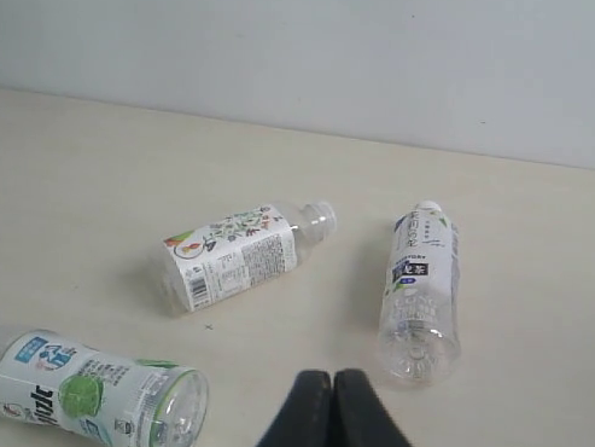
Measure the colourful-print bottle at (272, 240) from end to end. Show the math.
Real size ≈ 18.4 cm
Endpoints: (160, 282), (335, 217)
Apparent size = √((335 − 160)² + (282 − 217)²) = 187 px
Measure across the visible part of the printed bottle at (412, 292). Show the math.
Real size ≈ 5.8 cm
Endpoints: (385, 292), (456, 292)
Apparent size = 456 − 385 = 71 px
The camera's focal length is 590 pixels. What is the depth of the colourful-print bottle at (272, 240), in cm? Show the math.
Depth = focal length × real size / apparent size = 590 × 18.4 / 187 = 58.1 cm
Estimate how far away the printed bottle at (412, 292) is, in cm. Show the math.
Depth = focal length × real size / apparent size = 590 × 5.8 / 71 = 48.2 cm
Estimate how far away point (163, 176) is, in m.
0.764
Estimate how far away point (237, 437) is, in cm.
45.1
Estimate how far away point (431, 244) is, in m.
0.523
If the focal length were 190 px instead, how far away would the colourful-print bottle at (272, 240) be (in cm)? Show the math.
Depth = focal length × real size / apparent size = 190 × 18.4 / 187 = 18.7 cm
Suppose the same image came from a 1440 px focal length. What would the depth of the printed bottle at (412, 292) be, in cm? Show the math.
Depth = focal length × real size / apparent size = 1440 × 5.8 / 71 = 117.6 cm
